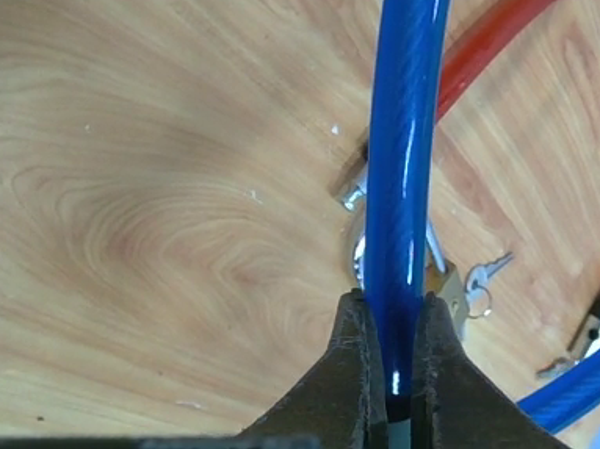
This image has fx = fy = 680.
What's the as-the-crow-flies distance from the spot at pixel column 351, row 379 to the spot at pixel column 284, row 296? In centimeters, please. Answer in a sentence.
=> The spot at pixel column 351, row 379 and the spot at pixel column 284, row 296 are 18.4 centimeters apart.
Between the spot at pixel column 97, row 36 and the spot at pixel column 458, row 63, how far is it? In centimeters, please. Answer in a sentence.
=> The estimated distance from the spot at pixel column 97, row 36 to the spot at pixel column 458, row 63 is 14.5 centimeters.
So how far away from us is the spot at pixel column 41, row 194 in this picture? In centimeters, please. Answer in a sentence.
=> The distance between the camera and the spot at pixel column 41, row 194 comes out to 19.7 centimeters.
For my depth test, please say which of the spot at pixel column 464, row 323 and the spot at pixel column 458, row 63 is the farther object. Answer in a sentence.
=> Measured from the camera, the farther of the spot at pixel column 464, row 323 and the spot at pixel column 458, row 63 is the spot at pixel column 464, row 323.
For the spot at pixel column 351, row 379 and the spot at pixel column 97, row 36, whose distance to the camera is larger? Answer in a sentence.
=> When the spot at pixel column 351, row 379 and the spot at pixel column 97, row 36 are compared by camera distance, the farther is the spot at pixel column 97, row 36.
